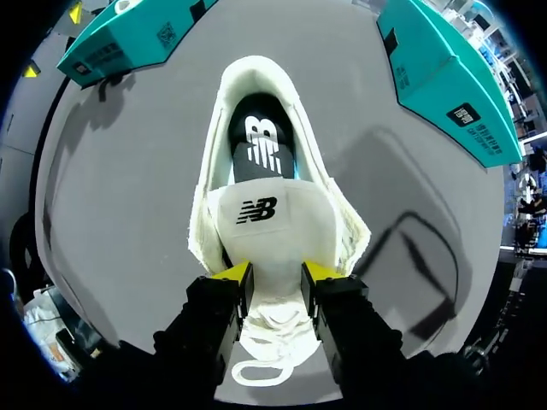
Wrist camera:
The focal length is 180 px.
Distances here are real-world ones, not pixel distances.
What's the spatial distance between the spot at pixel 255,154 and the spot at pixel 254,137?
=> ~1.7 cm.
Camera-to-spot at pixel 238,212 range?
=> ~10.5 cm.
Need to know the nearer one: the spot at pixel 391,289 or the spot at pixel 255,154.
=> The spot at pixel 255,154.
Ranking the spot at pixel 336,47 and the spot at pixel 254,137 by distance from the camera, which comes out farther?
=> The spot at pixel 336,47.
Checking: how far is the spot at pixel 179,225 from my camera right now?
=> ~19.3 cm.
